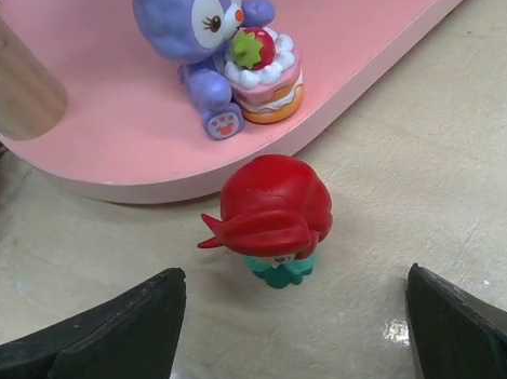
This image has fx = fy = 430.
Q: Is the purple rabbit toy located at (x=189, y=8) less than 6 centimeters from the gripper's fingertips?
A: no
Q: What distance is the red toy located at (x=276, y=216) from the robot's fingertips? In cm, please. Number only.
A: 4.1
